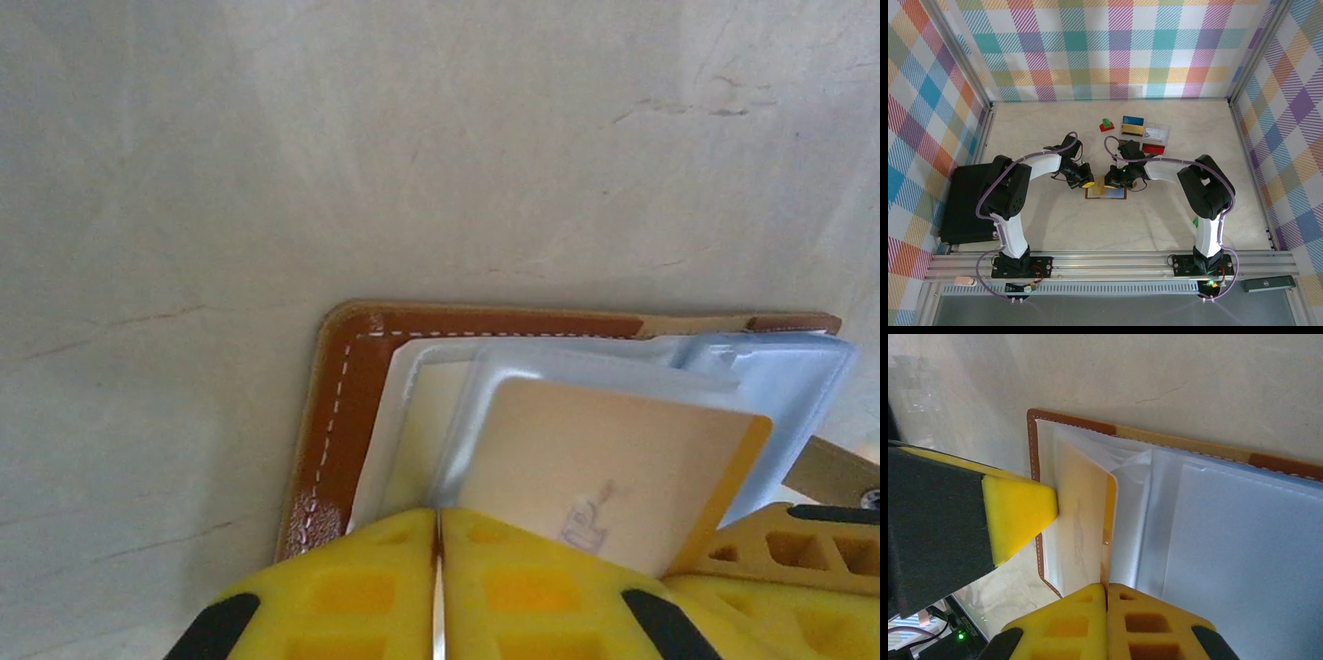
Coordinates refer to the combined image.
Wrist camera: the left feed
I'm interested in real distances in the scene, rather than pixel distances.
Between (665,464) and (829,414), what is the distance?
0.157m

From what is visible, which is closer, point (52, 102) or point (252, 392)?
point (52, 102)

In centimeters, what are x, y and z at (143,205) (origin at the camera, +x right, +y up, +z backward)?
(-2.7, 1.2, -5.1)

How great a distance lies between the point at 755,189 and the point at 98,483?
118 millimetres

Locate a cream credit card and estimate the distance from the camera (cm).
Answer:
(605, 461), 9.3 cm

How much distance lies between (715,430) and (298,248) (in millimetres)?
77

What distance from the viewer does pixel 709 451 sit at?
9.5 cm

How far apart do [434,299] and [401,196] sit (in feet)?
0.053

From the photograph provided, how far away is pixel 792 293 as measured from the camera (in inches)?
5.31

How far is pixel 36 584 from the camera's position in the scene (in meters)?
0.065

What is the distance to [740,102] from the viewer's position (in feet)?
0.288

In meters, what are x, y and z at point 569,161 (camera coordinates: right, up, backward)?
(0.019, 0.024, -0.075)

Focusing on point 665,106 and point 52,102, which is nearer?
point 52,102

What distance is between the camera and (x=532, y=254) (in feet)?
0.263

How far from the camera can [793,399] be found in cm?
14.4

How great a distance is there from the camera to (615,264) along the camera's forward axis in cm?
9.2

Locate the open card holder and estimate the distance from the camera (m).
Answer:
[338,413], 0.073 m

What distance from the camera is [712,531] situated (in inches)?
4.14

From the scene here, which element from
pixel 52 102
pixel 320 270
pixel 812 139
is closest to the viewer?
pixel 52 102
